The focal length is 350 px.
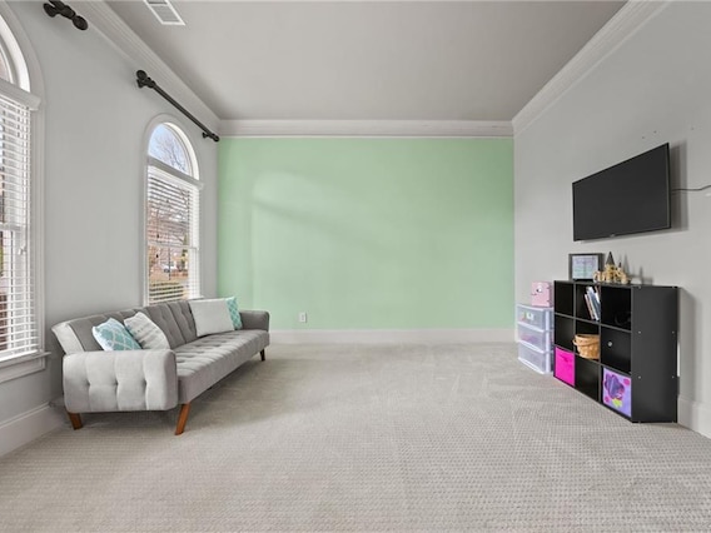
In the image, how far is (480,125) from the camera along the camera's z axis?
4.62m

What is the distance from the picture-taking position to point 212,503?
5.07 ft

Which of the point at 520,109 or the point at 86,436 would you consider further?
the point at 520,109

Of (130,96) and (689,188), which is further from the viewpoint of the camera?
(130,96)

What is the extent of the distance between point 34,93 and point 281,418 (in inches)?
102

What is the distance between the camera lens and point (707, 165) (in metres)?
1.97

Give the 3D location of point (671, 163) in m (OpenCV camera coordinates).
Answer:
(2.13, -0.70, 2.22)

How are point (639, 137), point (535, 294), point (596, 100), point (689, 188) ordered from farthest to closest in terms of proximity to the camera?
1. point (535, 294)
2. point (596, 100)
3. point (639, 137)
4. point (689, 188)

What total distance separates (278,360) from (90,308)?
5.99 feet

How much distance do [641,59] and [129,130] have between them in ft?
13.6

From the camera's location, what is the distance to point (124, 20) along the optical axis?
283cm

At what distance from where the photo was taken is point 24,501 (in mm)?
1608

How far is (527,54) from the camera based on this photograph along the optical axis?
311cm

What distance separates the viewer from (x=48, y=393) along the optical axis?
7.59 feet

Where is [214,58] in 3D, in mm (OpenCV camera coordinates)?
(-1308, -1950, 3294)

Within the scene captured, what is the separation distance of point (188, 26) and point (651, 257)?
399cm

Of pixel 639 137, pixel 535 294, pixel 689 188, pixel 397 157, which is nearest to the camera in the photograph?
pixel 689 188

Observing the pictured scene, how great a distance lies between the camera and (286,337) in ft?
15.5

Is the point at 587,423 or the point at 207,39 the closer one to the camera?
the point at 587,423

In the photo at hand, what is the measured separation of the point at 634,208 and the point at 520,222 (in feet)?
6.83

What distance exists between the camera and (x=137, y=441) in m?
2.13

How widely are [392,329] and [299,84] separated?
318 centimetres

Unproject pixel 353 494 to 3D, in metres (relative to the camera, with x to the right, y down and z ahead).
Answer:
(-0.01, 1.04, 1.58)
